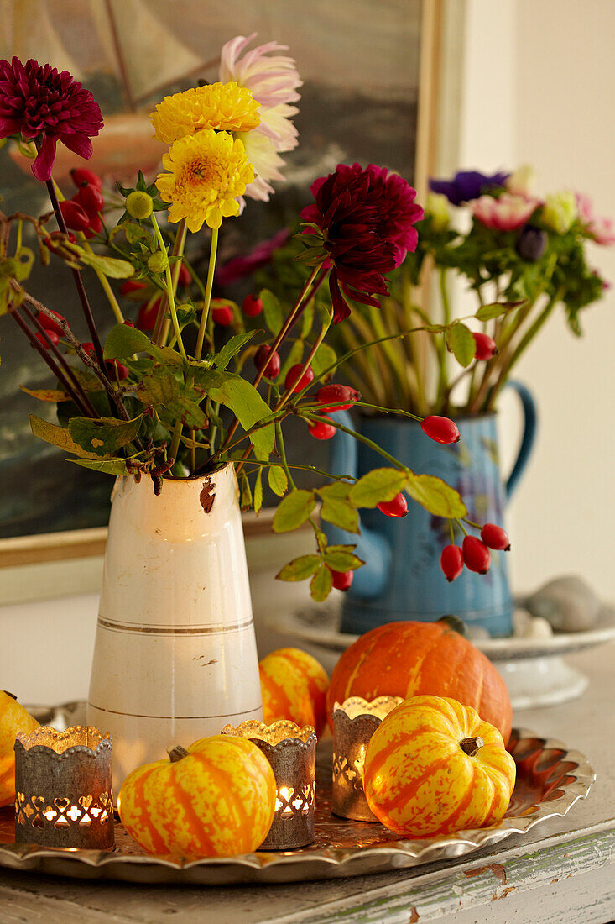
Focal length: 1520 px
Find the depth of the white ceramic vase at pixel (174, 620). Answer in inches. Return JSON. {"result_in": 37.3}
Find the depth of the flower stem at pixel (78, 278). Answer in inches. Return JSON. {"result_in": 35.3}
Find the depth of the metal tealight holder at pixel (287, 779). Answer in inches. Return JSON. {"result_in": 35.8}
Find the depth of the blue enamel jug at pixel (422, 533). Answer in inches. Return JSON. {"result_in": 50.1}
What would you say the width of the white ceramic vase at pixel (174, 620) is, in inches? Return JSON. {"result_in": 3.8}
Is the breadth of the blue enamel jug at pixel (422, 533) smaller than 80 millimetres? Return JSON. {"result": false}
